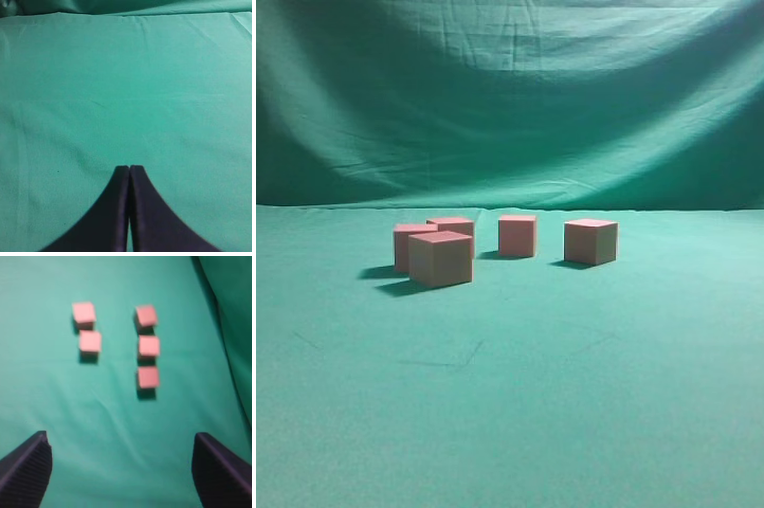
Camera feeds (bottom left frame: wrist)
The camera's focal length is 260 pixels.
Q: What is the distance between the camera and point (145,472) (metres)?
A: Close to 0.389 metres.
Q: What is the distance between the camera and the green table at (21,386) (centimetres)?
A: It's 39.2 centimetres away.
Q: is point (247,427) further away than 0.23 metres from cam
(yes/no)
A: yes
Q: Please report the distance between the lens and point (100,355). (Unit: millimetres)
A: The camera is 424 millimetres from point (100,355).
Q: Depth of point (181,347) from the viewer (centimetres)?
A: Its depth is about 44.9 centimetres.
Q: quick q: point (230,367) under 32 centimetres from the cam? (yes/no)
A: no
